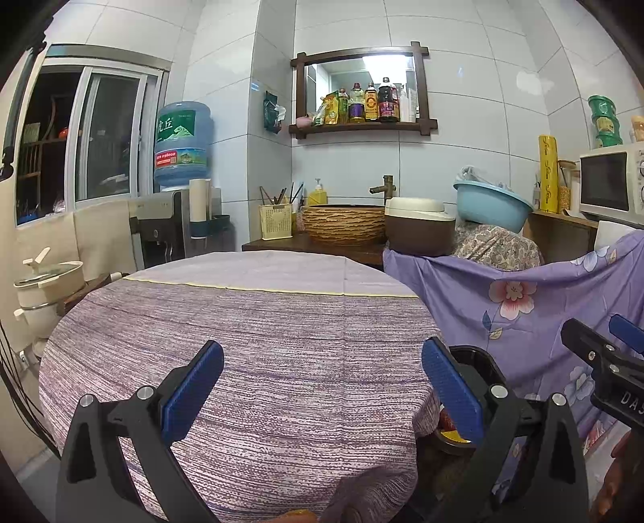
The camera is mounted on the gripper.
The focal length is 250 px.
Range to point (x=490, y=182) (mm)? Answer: The camera is 736 mm from point (x=490, y=182).
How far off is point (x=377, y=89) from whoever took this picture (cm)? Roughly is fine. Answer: 97 cm from the camera.
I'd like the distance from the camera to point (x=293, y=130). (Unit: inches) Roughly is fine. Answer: Around 47 in.
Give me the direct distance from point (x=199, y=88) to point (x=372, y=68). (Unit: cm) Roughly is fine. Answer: My estimate is 95 cm.
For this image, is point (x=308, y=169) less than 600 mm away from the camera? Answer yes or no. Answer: no
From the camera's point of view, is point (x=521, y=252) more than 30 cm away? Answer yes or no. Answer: yes
